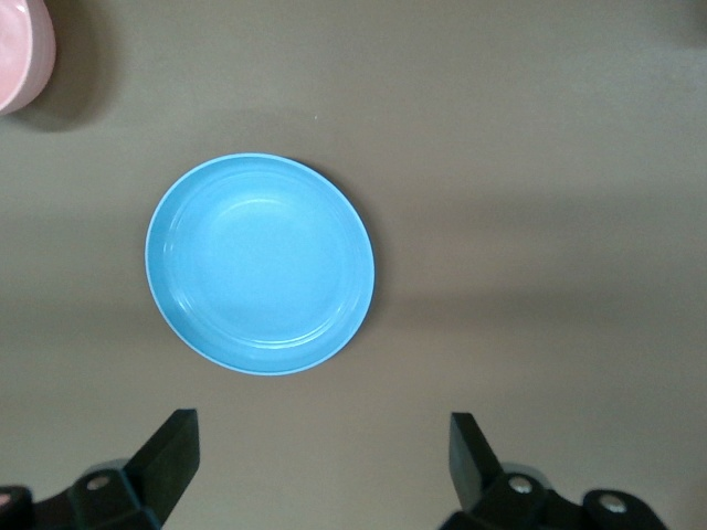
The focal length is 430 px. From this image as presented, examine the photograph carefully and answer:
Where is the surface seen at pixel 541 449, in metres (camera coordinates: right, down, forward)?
(0.186, 0.184, 0.426)

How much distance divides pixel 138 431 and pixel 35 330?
144 millimetres

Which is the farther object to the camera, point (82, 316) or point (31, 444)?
point (31, 444)

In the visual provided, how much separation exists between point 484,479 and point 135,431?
0.45 metres

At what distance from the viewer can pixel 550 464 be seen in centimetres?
43.0

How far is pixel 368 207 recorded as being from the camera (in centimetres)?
36.8

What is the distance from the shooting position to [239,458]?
1.477 ft

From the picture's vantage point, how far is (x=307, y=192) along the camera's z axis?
360 mm

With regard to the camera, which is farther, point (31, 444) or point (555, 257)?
point (31, 444)

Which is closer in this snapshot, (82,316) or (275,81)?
(275,81)

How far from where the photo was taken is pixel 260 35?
0.34 m

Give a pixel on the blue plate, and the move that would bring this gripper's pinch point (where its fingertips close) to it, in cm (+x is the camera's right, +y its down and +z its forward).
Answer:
[260,262], offset (-7.5, -6.4, 21.9)

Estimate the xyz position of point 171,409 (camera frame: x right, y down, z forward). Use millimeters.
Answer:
(-190, 147, 438)

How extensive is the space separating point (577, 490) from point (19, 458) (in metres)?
0.60

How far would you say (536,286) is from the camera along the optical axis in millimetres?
379

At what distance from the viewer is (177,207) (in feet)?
1.19

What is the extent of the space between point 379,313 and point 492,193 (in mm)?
144

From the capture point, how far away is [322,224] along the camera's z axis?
369 mm
